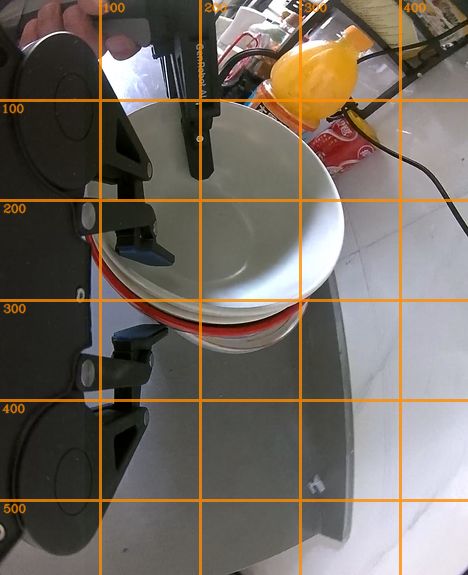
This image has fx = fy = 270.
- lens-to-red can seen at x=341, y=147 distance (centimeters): 29.6
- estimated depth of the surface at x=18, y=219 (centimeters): 3.5
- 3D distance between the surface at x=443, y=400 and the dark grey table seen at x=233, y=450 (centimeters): 24.7
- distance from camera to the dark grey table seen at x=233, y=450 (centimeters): 27.0
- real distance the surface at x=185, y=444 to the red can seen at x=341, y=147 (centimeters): 41.2
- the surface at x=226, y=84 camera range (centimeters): 27.7
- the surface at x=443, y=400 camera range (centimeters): 20.2
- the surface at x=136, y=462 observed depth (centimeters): 21.6
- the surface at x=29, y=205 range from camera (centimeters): 3.7
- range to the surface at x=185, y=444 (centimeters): 24.7
